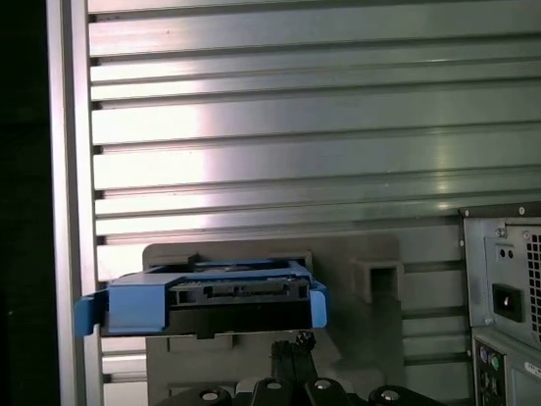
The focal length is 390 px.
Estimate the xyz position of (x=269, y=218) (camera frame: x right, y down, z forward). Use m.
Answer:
(-0.001, 0.013, 0.336)

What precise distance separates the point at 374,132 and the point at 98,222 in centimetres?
25.3

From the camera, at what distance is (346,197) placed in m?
0.336

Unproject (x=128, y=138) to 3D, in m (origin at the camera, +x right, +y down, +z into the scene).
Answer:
(-0.124, -0.056, 0.339)

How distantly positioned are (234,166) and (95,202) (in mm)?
126

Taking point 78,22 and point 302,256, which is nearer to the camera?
point 302,256

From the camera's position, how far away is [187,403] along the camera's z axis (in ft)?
0.333

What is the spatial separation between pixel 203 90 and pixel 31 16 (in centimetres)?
118.1

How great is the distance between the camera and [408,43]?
13.44 inches

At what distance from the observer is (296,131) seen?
339 mm

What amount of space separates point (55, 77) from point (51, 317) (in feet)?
3.385

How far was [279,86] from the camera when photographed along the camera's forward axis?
340 millimetres

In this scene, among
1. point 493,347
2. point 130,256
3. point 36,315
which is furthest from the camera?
point 36,315

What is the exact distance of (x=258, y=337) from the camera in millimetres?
321

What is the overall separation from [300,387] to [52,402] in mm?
1314

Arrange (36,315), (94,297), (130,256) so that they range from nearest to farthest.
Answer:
(94,297) < (130,256) < (36,315)

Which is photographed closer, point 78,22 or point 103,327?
point 103,327

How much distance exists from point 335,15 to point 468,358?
12.58 inches

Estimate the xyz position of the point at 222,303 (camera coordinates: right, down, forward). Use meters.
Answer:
(-0.022, 0.047, 0.180)

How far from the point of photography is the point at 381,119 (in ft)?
1.112

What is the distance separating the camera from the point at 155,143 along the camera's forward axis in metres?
0.339

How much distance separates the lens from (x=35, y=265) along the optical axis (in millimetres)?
1150

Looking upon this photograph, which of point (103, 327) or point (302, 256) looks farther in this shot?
point (302, 256)
